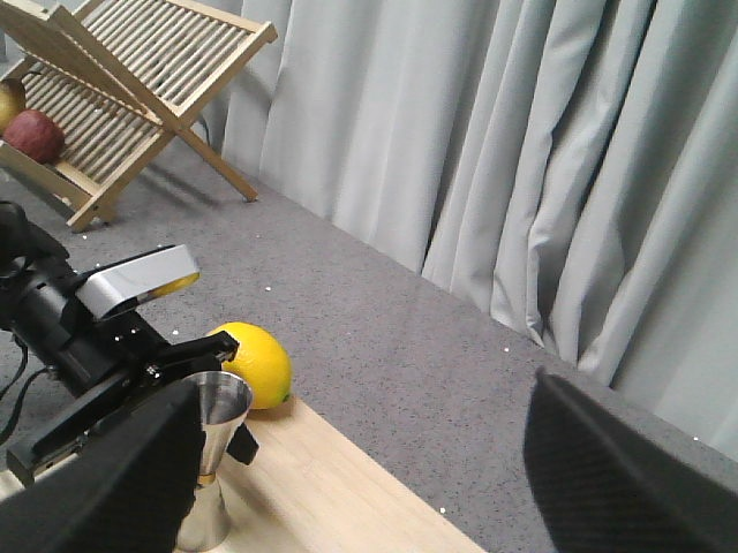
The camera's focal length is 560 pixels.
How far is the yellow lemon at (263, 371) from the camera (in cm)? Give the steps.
Actual span: about 8.3 cm
Opposite edges: (226, 322), (285, 400)
Span in the image = sqrt((285 - 226)^2 + (400 - 322)^2) = 98 px
Depth = focal length * actual span / span in the image = 560 * 8.3 / 98 = 47.4 cm
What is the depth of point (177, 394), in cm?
10.3
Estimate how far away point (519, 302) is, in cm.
70.9
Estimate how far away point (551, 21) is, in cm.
59.7
